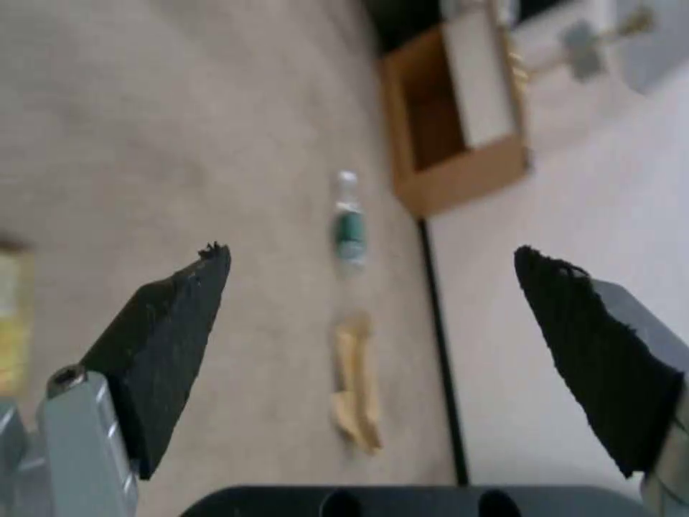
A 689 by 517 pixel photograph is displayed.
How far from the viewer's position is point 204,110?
0.449 m

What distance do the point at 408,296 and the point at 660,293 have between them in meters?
0.791

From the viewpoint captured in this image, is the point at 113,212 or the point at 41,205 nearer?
the point at 41,205

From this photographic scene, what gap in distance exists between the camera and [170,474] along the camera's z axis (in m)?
0.320

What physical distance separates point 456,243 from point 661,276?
0.642 m

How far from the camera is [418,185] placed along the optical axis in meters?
1.221

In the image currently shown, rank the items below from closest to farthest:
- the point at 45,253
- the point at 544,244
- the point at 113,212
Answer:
the point at 45,253 → the point at 113,212 → the point at 544,244

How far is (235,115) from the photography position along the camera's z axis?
50.5cm

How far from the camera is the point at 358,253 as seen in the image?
69.8 centimetres

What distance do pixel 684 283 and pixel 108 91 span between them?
1.490 metres

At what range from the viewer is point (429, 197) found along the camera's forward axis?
51.30 inches

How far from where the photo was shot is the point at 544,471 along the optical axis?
45.54 inches

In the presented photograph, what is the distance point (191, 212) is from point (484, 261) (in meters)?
1.189

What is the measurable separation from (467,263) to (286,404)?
106.2cm

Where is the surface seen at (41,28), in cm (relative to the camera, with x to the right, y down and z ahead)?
(-25.4, -14.6, 29.1)

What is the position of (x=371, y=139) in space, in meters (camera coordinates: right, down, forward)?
(0.084, -0.287, 1.106)

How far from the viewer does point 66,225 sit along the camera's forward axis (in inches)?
10.99

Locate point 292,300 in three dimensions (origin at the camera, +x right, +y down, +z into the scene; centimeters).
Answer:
(-8.3, 4.7, 55.0)

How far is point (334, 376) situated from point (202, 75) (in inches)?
16.21

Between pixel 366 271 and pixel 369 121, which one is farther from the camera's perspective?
pixel 369 121

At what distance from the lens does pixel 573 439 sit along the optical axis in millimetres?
1135

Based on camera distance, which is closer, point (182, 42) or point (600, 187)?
point (182, 42)

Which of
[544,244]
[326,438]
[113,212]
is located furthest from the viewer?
[544,244]
